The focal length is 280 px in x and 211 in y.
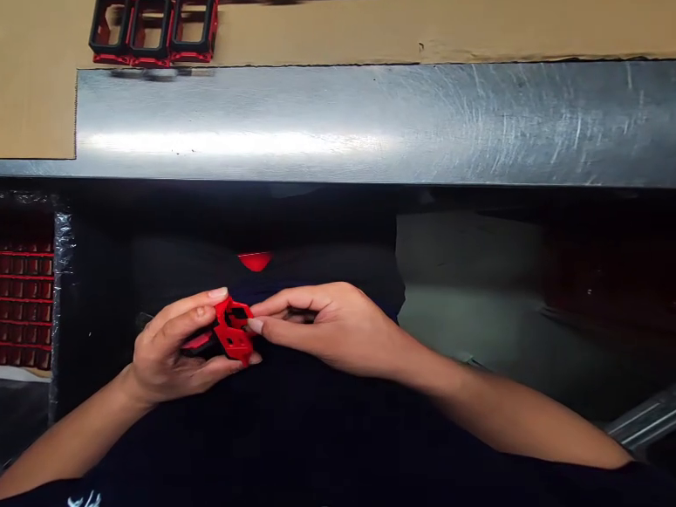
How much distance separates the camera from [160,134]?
0.187 m

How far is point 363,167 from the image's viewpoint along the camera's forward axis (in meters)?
0.245

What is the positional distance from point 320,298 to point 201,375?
0.402 feet

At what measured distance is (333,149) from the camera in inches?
9.18

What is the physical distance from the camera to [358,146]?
0.238 metres

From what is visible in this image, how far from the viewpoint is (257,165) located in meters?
0.217

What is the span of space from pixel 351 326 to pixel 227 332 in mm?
83

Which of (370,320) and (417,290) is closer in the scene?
(370,320)

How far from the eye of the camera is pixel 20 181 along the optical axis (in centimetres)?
22.1

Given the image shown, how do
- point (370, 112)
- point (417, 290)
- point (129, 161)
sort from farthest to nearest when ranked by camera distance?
point (417, 290) > point (370, 112) > point (129, 161)

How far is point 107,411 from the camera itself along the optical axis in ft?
0.647

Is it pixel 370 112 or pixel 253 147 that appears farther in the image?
pixel 370 112

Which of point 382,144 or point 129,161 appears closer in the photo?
point 129,161

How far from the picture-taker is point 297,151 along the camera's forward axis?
0.224 metres

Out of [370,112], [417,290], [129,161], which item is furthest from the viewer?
[417,290]

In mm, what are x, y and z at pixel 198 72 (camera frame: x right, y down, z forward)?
(-105, -198, 189)

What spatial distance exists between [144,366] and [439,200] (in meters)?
1.142

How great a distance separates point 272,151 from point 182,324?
0.190 m

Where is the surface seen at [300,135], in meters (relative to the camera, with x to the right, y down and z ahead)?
(-0.027, -0.127, 0.223)

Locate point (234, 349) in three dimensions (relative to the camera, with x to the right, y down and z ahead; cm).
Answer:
(-7.1, 9.3, 19.6)

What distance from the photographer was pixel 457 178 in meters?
0.269

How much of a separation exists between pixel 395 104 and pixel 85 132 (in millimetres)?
258

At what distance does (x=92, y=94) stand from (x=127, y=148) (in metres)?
0.069
